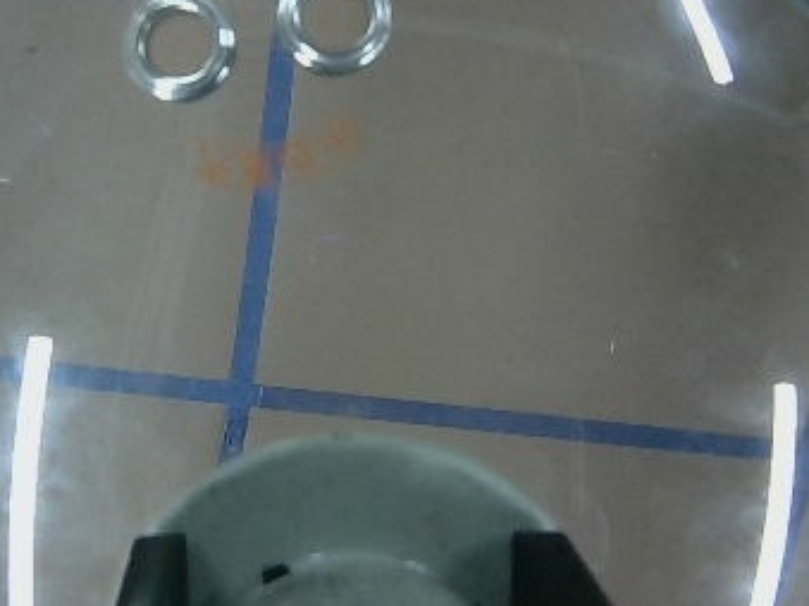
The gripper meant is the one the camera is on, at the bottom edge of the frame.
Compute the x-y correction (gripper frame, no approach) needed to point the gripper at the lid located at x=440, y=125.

5.2 centimeters to the right / 6.1 centimeters up.

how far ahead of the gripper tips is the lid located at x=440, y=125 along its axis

26.3 centimeters.

